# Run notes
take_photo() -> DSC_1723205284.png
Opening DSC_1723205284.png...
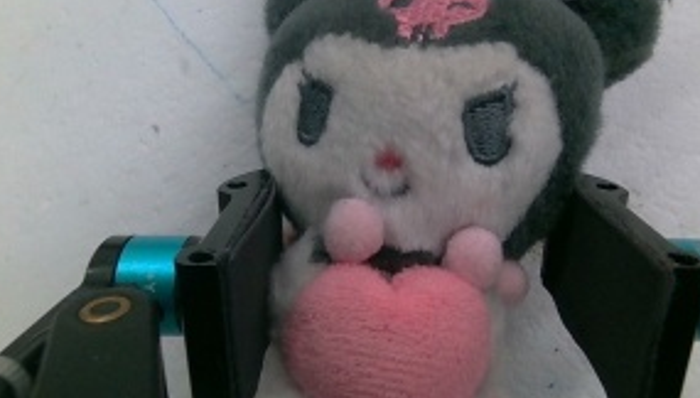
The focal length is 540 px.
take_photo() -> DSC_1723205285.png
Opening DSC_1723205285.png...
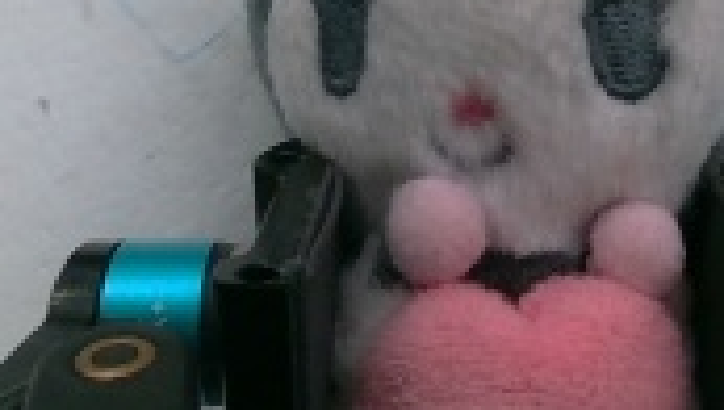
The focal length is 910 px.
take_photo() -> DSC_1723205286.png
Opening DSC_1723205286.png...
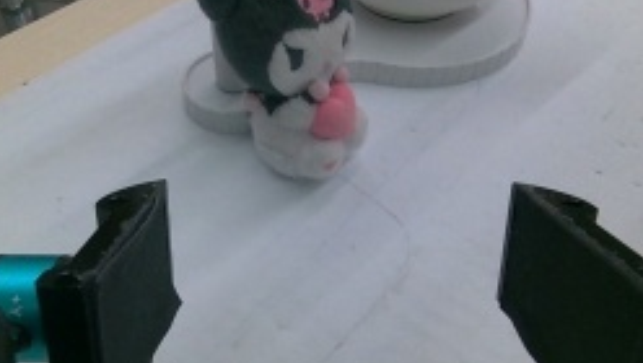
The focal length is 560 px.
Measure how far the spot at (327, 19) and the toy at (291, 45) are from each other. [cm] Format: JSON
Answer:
{"value_cm": 2.0}
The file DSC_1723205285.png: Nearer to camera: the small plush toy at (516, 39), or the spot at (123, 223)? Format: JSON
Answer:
{"value": "small plush toy at (516, 39)"}
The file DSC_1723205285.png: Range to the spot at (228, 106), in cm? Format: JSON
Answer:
{"value_cm": 15.3}
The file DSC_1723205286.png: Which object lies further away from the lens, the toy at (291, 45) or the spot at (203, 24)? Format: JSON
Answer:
{"value": "spot at (203, 24)"}
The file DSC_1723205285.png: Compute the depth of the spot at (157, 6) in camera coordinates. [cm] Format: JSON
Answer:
{"value_cm": 15.9}
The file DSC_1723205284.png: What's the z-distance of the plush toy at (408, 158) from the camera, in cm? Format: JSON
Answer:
{"value_cm": 7.2}
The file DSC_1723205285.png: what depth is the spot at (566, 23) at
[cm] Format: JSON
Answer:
{"value_cm": 7.7}
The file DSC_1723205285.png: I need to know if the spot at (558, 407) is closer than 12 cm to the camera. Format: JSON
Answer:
{"value": true}
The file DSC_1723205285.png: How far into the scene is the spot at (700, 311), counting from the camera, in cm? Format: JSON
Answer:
{"value_cm": 8.8}
